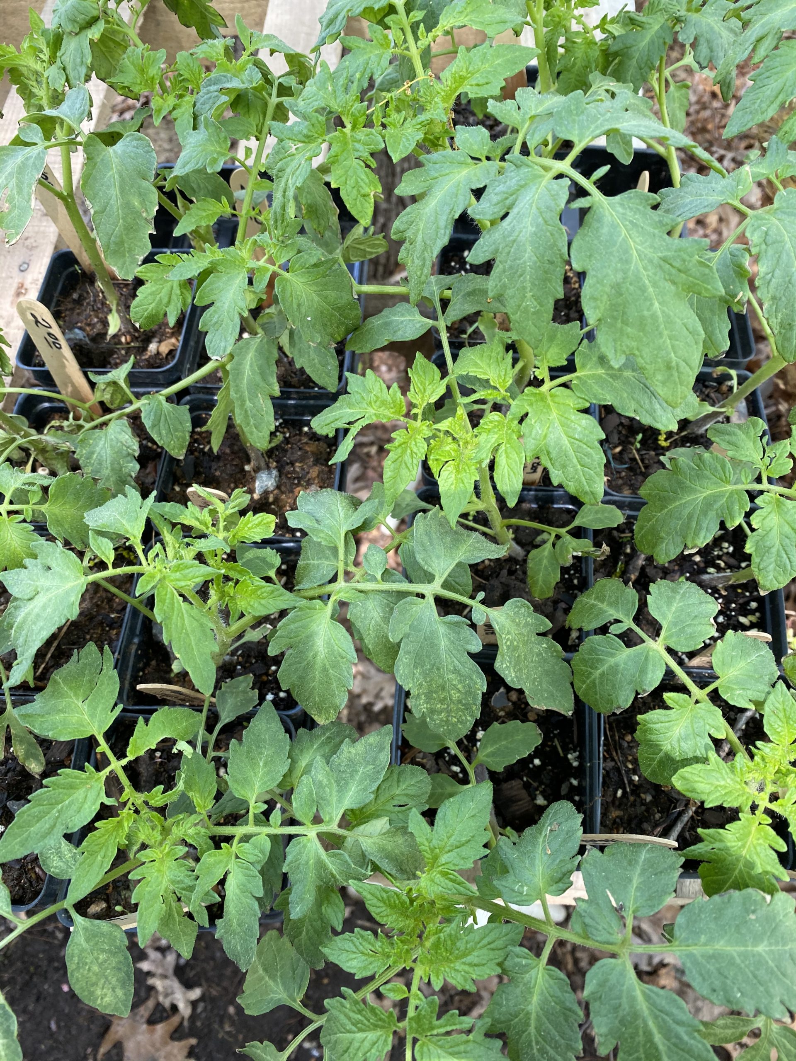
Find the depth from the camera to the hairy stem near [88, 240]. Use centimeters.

I'd estimate 48.9 cm.

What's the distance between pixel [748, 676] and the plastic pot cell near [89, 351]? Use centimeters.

I'd say 36.7 cm.

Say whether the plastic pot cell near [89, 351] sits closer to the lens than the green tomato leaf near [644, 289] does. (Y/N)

N

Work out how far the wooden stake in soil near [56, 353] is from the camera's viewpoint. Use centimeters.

That's 48.3 cm.

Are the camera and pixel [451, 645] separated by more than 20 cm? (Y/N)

Y

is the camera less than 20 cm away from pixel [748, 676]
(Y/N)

N

